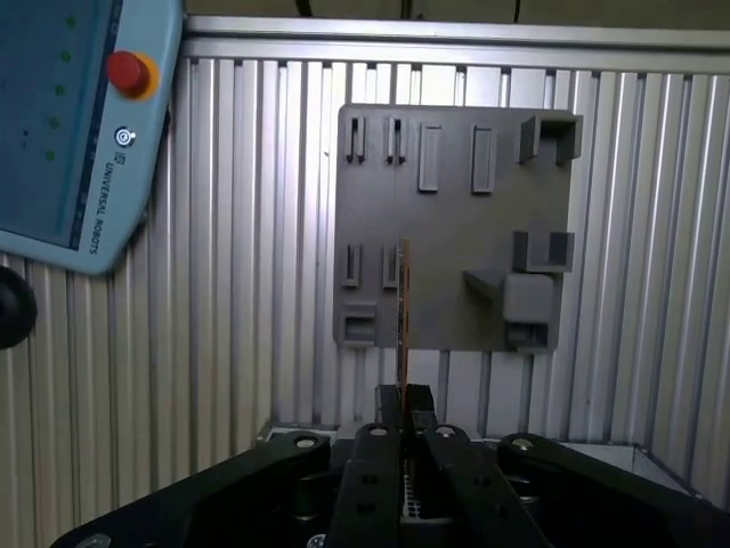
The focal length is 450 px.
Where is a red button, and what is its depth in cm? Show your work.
Position in the image: (128, 73)
Opposite edges: (114, 86), (141, 59)
Size in pixels = √((141 - 114)² + (86 - 59)²) = 38 px
Physical size ≈ 2.9 cm
Distance = focal length × physical size / size in pixels = 450 × 2.9 / 38 = 34.3 cm
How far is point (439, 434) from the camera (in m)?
0.123
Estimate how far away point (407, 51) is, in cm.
39.5
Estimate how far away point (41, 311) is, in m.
0.428
